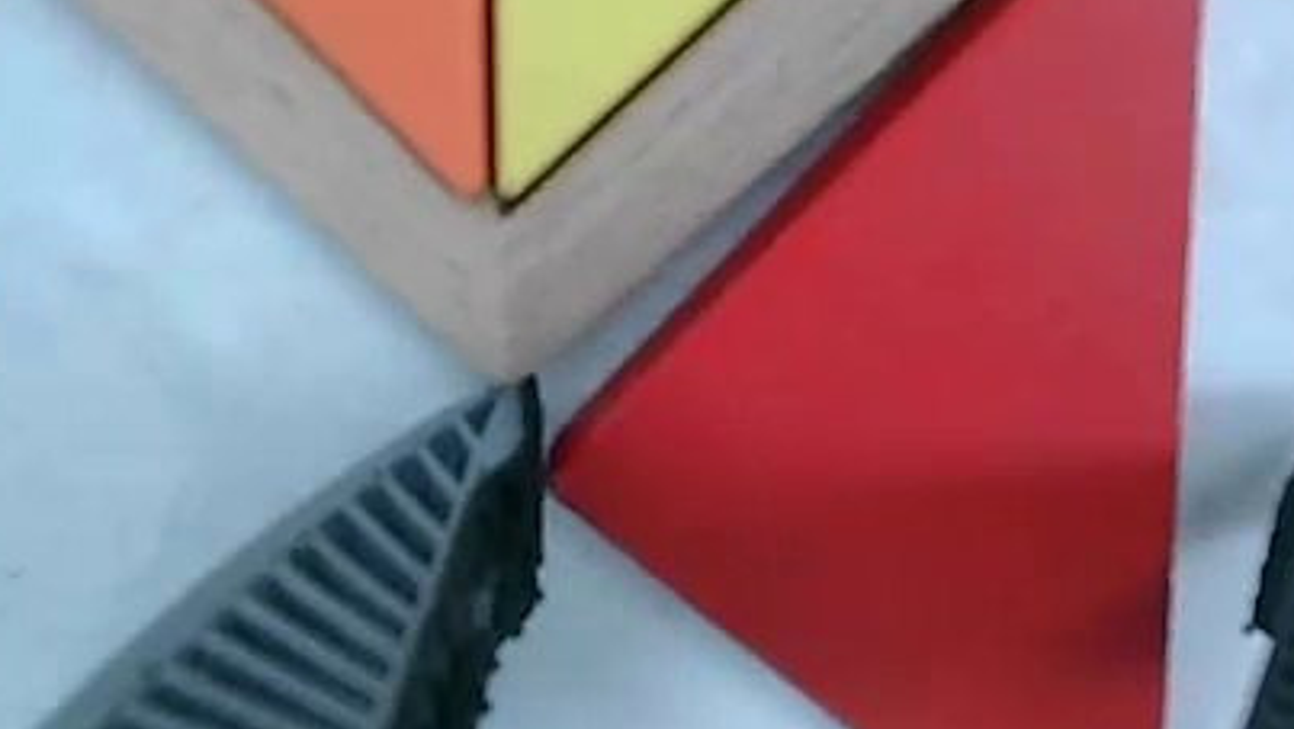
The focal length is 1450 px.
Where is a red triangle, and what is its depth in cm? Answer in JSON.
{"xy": [1009, 261], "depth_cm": 11.1}
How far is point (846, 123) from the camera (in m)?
0.116
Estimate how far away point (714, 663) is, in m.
0.130
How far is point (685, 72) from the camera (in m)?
0.107
